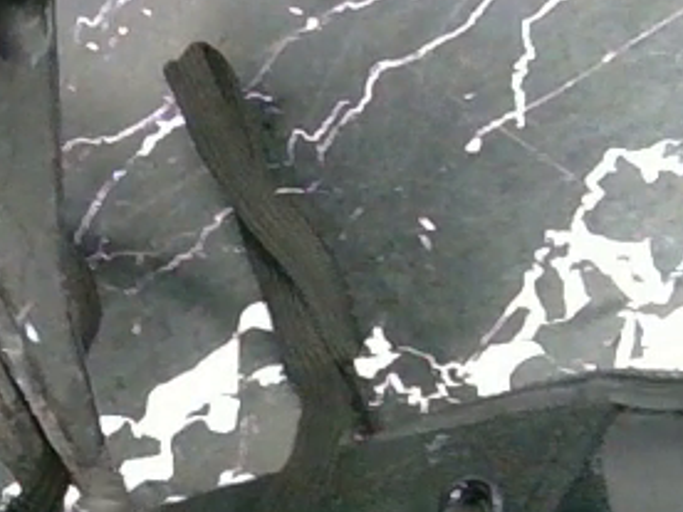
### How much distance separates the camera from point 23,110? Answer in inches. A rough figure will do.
5 inches

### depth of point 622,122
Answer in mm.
221 millimeters

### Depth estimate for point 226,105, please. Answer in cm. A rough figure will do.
25 centimeters

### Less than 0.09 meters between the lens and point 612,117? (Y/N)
N

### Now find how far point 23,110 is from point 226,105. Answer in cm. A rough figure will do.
14 centimeters

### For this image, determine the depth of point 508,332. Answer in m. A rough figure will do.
0.22 meters

